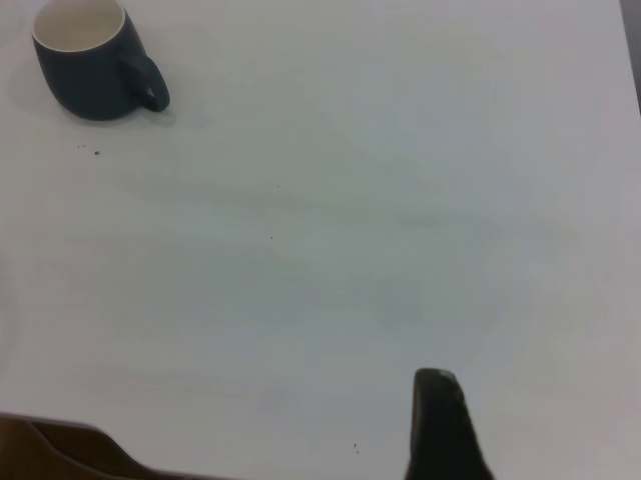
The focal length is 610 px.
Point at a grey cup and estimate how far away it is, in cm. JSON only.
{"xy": [90, 60], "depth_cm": 51.6}
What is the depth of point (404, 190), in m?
0.552
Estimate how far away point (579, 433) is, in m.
0.449
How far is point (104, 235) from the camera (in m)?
0.526
